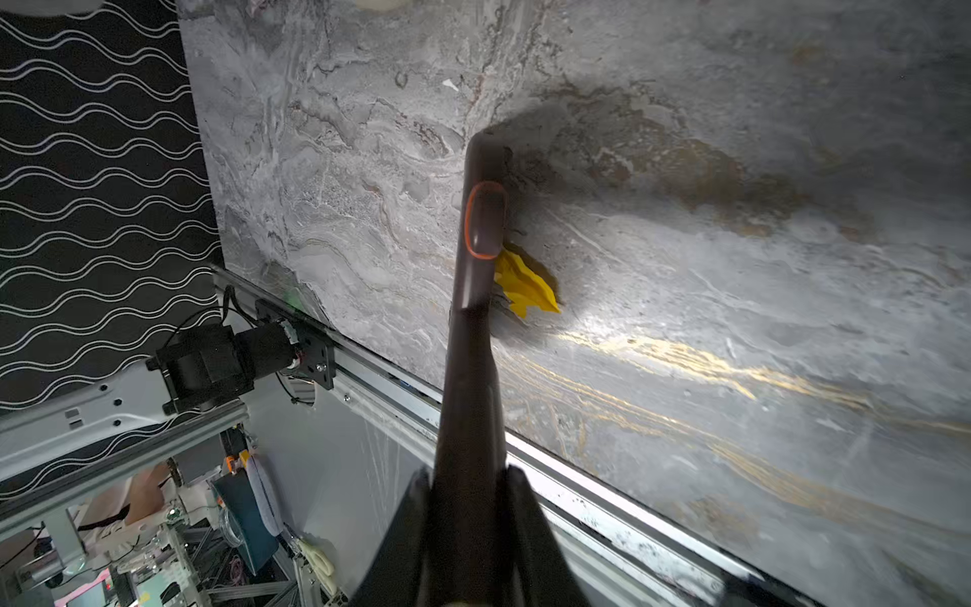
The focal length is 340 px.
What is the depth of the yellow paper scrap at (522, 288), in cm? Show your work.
Actual size ≈ 2.6 cm
Opposite edges: (510, 301), (536, 274)
Apparent size = √((536 - 510)² + (301 - 274)²) = 37 px
Distance from the camera = focal length · actual size / apparent size = 340 · 2.6 / 37 = 23.9 cm
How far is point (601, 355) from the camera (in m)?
0.22
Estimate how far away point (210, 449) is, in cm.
81.9
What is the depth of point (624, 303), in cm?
20.3
